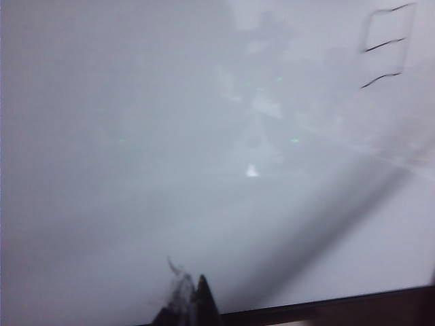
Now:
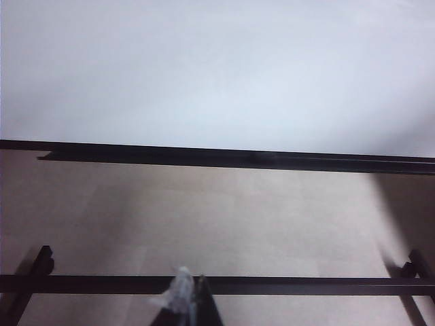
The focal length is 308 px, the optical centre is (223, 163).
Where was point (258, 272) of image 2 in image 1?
out of view
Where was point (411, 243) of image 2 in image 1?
out of view
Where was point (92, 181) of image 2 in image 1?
out of view
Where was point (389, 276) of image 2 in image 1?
out of view
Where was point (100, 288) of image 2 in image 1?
out of view
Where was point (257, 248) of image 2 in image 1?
out of view
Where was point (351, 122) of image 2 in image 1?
[234, 289]
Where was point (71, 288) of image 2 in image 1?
out of view
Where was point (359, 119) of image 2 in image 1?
[239, 286]
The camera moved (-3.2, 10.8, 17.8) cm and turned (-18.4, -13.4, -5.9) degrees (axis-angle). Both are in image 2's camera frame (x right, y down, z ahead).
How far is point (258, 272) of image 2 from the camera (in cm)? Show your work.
In image 1: out of view, so can't triangulate
Estimated depth ≈ 113.1 cm
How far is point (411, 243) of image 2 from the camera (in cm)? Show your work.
In image 1: out of view, so can't triangulate
Estimated depth ≈ 126.9 cm
